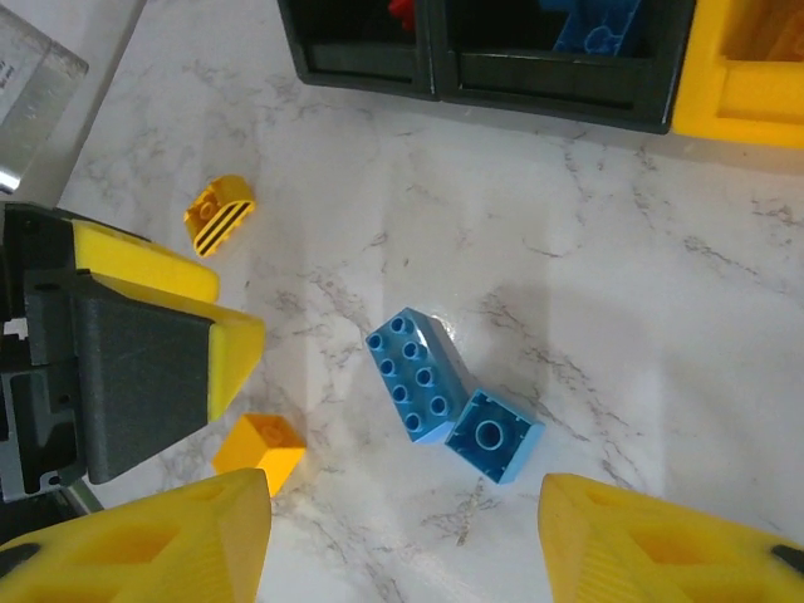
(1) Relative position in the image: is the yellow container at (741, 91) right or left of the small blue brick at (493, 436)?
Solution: Right
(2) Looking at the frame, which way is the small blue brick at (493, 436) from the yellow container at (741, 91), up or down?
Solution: Down
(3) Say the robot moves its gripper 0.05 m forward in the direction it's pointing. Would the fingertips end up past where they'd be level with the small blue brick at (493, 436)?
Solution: Nope
